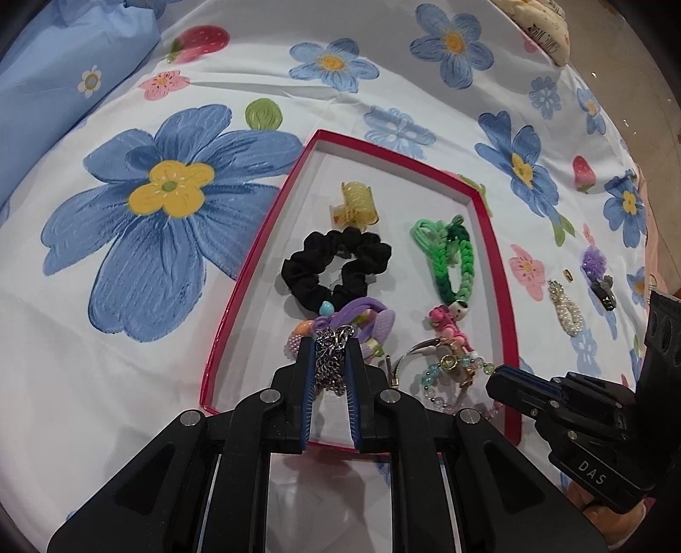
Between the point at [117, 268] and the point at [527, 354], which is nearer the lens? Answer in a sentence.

Looking at the point at [527, 354] and the point at [117, 268], what sits nearer the lens is the point at [117, 268].

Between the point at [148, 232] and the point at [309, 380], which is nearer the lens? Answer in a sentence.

Looking at the point at [309, 380] and the point at [148, 232], what sits nearer the lens is the point at [309, 380].

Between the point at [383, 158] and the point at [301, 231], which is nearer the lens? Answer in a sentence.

Looking at the point at [301, 231] and the point at [383, 158], what sits nearer the lens is the point at [301, 231].

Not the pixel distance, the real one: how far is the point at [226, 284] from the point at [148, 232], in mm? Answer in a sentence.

Measured in 3D, the distance from the point at [226, 284] to the point at [148, 232] is 86 mm.

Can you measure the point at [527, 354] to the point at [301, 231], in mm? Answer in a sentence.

The actual distance between the point at [527, 354] and the point at [301, 231] is close to 248 mm.

